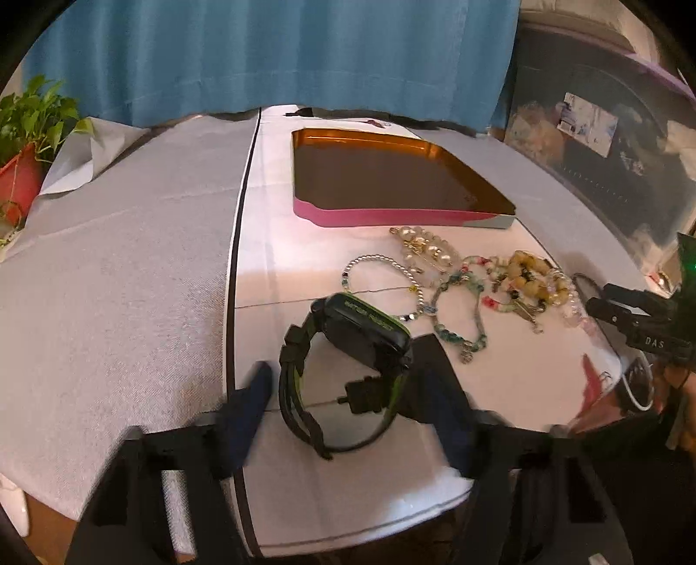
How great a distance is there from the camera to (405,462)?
0.351ft

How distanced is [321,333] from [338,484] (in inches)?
3.27

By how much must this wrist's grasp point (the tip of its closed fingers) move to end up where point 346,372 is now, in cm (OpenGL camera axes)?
(0.0, -0.6, -0.6)

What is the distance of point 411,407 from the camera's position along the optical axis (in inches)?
4.98

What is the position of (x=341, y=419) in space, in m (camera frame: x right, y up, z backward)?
(-0.002, -0.060, -0.120)

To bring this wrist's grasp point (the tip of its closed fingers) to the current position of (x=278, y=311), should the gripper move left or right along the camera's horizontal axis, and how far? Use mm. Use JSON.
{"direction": "left", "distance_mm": 40}

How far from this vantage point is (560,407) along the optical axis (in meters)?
0.126

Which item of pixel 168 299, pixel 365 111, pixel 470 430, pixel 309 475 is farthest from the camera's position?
pixel 365 111

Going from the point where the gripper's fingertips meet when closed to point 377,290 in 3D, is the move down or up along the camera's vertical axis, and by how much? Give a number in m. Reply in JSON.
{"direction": "up", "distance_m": 0.038}

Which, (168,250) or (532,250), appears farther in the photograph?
(532,250)

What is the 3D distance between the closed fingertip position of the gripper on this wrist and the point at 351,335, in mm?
17

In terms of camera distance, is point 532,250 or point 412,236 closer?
point 412,236

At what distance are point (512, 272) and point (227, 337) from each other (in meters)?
0.222

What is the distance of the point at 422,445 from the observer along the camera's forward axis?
4.45 inches

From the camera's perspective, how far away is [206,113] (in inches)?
17.49

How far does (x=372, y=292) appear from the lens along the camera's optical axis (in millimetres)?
175

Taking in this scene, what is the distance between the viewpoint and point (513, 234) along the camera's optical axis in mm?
255

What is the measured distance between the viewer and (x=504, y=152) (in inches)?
20.55

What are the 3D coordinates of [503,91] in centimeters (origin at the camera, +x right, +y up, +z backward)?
(45.6, 58.9, -50.4)

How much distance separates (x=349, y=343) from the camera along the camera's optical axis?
0.433 feet

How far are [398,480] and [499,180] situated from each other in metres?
0.460

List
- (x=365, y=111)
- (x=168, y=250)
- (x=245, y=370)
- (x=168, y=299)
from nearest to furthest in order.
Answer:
(x=245, y=370)
(x=168, y=299)
(x=168, y=250)
(x=365, y=111)

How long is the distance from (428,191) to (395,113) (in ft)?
1.146

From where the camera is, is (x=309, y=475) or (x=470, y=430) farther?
(x=309, y=475)

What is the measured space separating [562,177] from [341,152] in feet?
1.843

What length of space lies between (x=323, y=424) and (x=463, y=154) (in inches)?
20.78

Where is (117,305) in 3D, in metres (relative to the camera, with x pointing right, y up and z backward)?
(-0.167, -0.008, -0.143)
